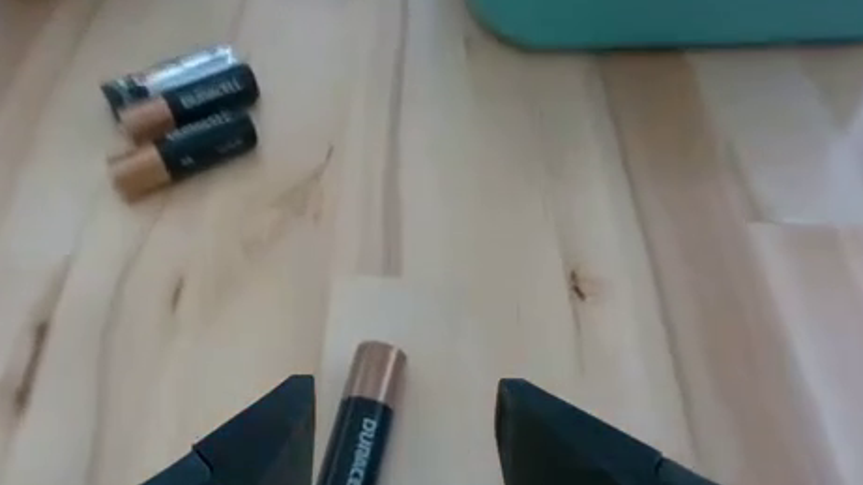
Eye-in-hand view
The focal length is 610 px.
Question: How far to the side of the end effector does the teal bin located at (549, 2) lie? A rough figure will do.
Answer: Right by 2 in.

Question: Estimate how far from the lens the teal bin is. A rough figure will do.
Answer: 8 in.

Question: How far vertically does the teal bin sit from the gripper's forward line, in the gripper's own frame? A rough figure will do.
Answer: Up by 3 in.

